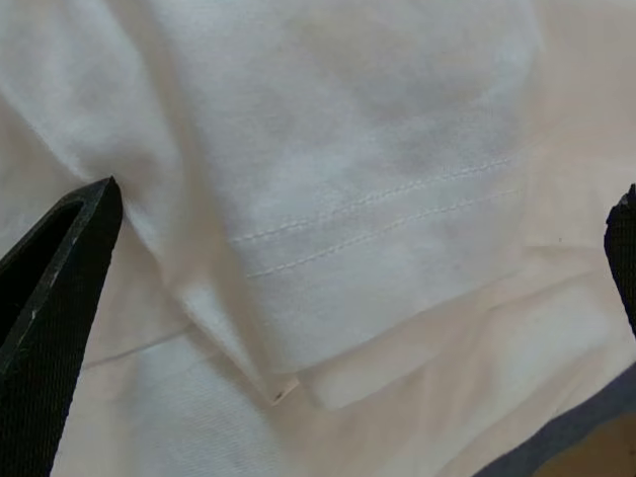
1. What's the camera's distance to the point at (49, 267), in meters? A rough figure will do. Leave out the unit.
0.10
2. Calculate the distance from the point at (176, 44) to the point at (563, 177). Answer in meters. A rough figure will do. Leave out the unit.
0.11
3. How far do you reckon the point at (391, 149) is from the point at (47, 67), in meters? A rough figure will do. Leave out the unit.
0.07
4. From the camera, how far is the point at (35, 159), in meters? A rough figure will do. Leave out the unit.
0.12
5. Tell me which of the point at (176, 44) and the point at (563, 177) sits nearer to the lens.
point at (176, 44)
